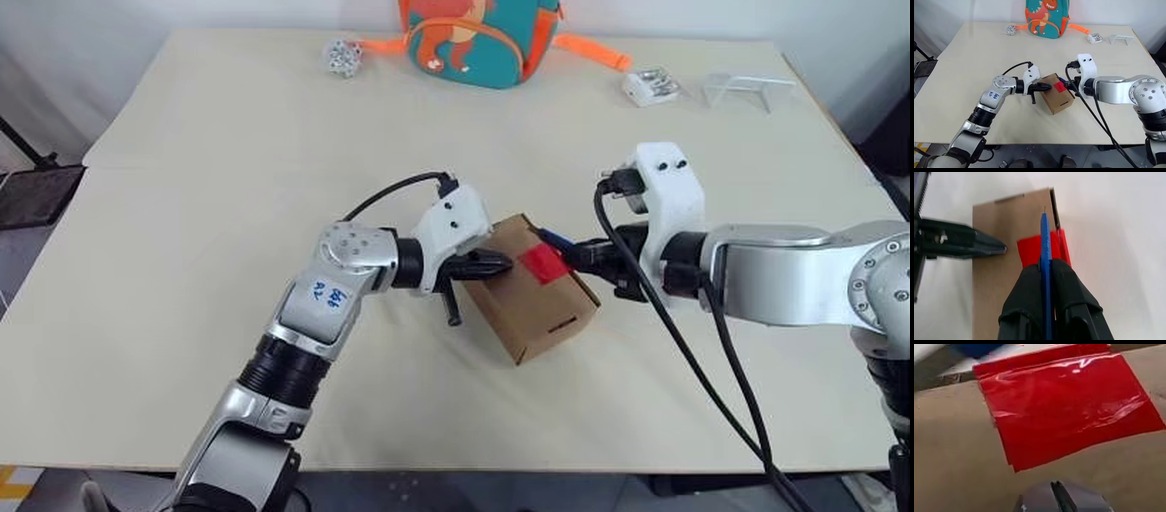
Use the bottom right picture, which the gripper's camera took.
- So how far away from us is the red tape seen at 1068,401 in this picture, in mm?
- The range from the camera to the red tape seen at 1068,401 is 137 millimetres.
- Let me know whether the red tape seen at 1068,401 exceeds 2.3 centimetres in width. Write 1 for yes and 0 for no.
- 1
